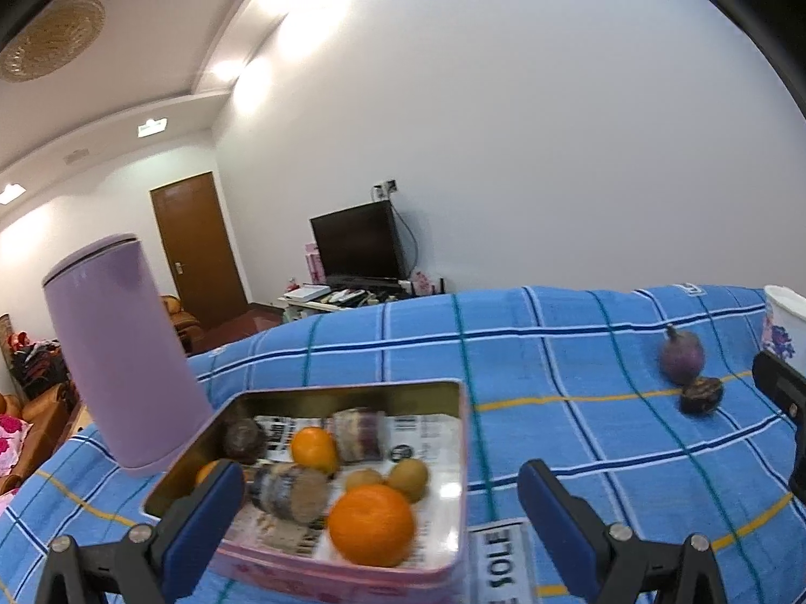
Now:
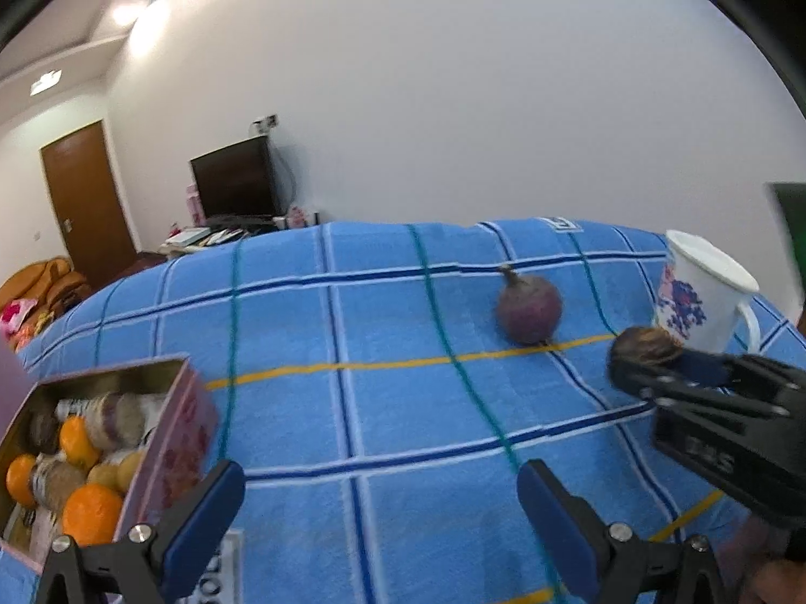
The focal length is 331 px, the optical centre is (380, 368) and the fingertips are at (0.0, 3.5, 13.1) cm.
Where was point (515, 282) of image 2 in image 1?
[675, 336]
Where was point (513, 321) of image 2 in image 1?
[676, 367]
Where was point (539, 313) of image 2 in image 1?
[693, 360]
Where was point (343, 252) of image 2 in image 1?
[549, 311]
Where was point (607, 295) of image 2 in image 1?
[727, 345]
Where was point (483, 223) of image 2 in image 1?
[638, 291]
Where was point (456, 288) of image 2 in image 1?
[632, 342]
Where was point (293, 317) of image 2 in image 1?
[519, 360]
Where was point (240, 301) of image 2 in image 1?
[468, 344]
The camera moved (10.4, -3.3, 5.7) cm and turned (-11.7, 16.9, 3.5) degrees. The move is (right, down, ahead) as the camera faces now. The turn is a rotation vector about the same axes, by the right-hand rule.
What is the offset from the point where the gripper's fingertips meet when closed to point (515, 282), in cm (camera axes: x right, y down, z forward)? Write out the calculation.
In image 1: (675, 336)
Lens distortion: too large to triangulate
Depth by eye ≈ 21.6 cm
Right of the camera ≈ 9.6 cm
Down from the camera ≈ -6.1 cm
From the fingertips = (right, down, depth) - fingertips = (9.6, -6.1, 21.6) - (0.0, 3.5, 13.1) = (9.6, -9.6, 8.5) cm
Would the fingertips close on that exact spot? no
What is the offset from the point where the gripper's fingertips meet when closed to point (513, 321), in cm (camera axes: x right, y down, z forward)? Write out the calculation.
In image 1: (676, 367)
Lens distortion: large, but it has little effect on this depth
Corrected for the turn = (676, 367) rotated by (11.7, -16.9, -3.5) degrees = (536, 292)
Disparity in y = 292 - 321 = -29 px
Pixels from centre = 292 - 368 = -76 px
Depth = (focal length * move down - pixels from centre * move ahead) / disparity = (331 * (-3.3) - (-76) * 5.7) / (-29) = (-1092.3 - (-433.2)) / (-29) = -659.1 / (-29) = 22.7 cm
Right of the camera ≈ 9.7 cm
Down from the camera ≈ -3.5 cm
From the fingertips = (right, down, depth) - fingertips = (9.7, -3.5, 22.7) - (0.0, 3.5, 13.1) = (9.7, -7.0, 9.6) cm
Would the fingertips close on that exact spot? no
